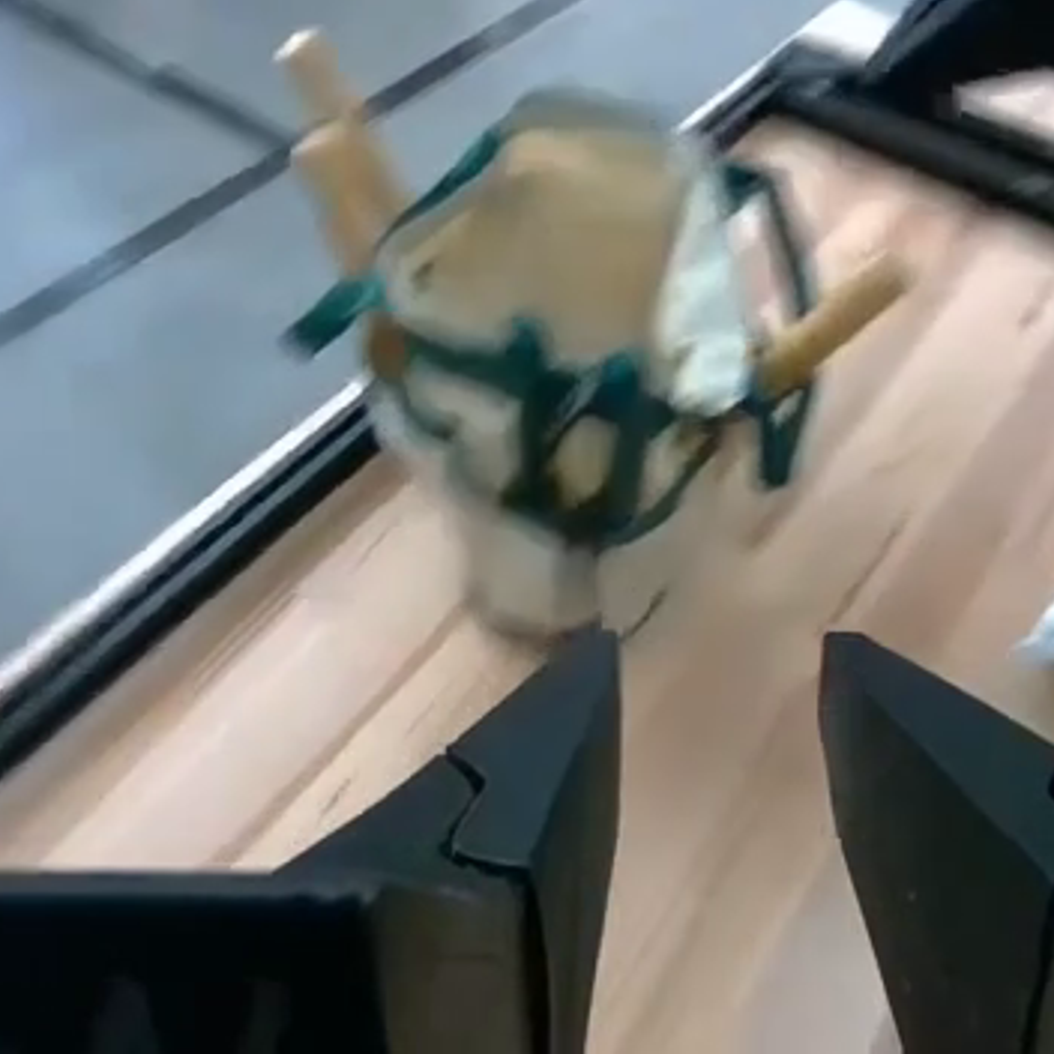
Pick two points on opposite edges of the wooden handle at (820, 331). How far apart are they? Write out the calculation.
Real span ≈ 6.1 cm
Edges: (761, 384), (898, 263)
Span in the image = √((898 − 761)² + (384 − 263)²) = 183 px
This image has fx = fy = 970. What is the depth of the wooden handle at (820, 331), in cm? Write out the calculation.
Distance from the camera = focal length × real span / span in the image = 970 × 6.1 / 183 = 32.3 cm
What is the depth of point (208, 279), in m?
1.83
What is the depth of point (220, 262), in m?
1.86
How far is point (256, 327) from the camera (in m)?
1.75
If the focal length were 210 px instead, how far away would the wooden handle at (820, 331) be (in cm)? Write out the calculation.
Distance from the camera = focal length × real span / span in the image = 210 × 6.1 / 183 = 7.0 cm
